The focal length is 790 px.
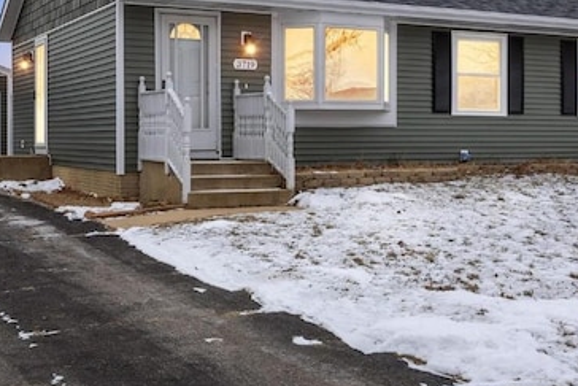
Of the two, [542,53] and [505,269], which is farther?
[542,53]

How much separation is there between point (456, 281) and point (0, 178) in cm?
1090

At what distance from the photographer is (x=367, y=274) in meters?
7.19

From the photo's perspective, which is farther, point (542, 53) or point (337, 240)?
point (542, 53)

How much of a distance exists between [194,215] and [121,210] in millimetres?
1314

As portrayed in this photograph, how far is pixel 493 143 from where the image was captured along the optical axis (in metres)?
16.1

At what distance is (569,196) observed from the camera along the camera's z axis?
12848 mm

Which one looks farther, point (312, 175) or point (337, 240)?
point (312, 175)

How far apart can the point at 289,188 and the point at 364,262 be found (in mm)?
4553

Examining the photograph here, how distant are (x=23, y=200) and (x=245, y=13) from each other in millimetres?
4886

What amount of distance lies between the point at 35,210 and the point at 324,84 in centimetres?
542

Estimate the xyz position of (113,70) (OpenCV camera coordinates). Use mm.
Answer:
(-2844, -1981, 12512)

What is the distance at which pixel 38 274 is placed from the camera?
7.37 m

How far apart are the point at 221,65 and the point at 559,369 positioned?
9394 mm

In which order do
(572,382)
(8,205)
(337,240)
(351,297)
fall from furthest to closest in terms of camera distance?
(8,205) → (337,240) → (351,297) → (572,382)

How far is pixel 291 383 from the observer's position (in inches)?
179

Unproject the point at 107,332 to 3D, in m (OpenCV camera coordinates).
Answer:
(-1.28, 0.98, 5.51)

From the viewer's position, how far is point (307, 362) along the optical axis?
4937mm

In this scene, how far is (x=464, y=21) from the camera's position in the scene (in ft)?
49.6

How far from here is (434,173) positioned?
14.4 m

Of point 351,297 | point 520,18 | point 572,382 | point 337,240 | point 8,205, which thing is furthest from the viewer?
point 520,18

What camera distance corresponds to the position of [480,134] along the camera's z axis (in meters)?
16.0

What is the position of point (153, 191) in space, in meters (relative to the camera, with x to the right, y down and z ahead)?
(-2.11, -0.02, 12.12)
